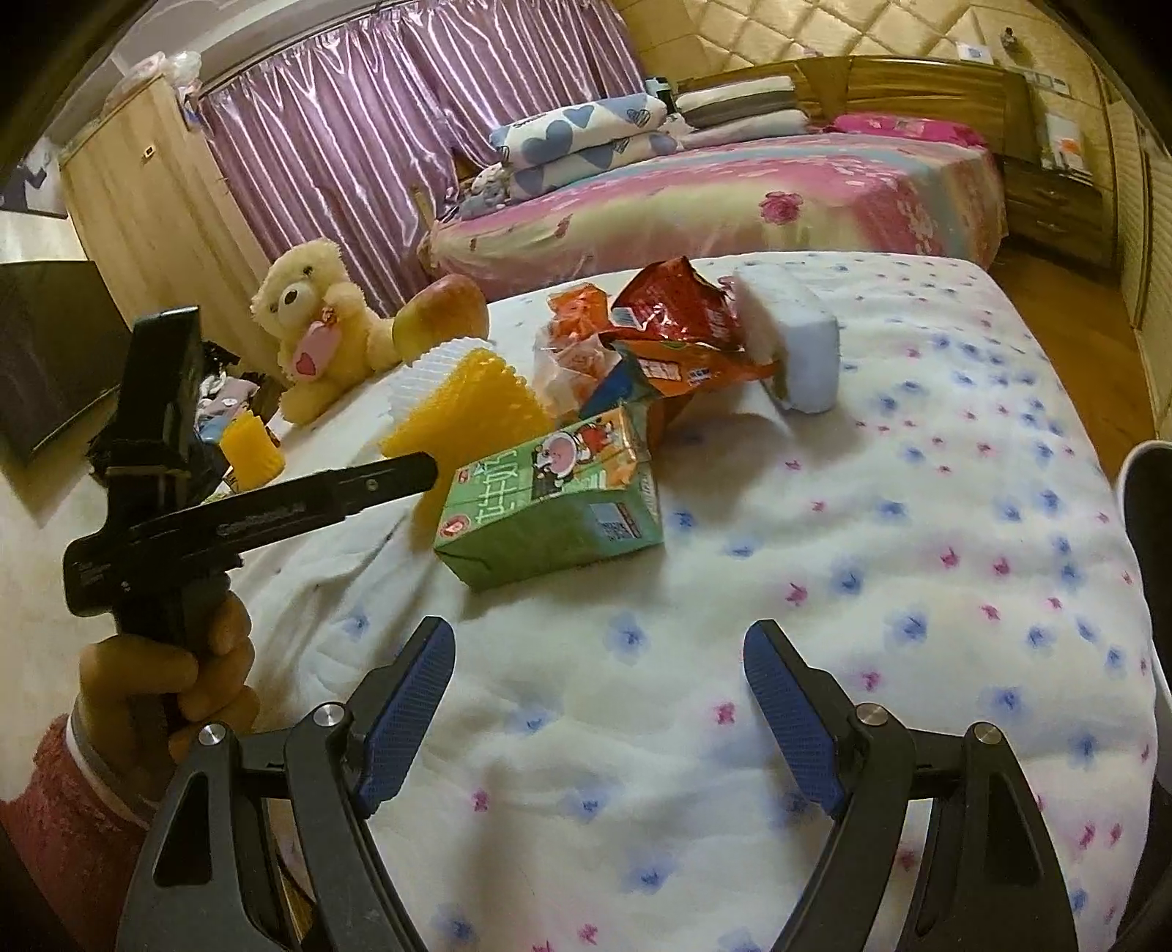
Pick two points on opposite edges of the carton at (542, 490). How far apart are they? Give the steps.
Physical span ≈ 5.3 cm
Endpoints: (530, 441), (563, 568)
Span in the image = sqrt((563 - 530)^2 + (568 - 441)^2) = 131 px
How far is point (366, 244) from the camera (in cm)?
191.5
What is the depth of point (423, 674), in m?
0.096
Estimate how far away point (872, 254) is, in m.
0.287
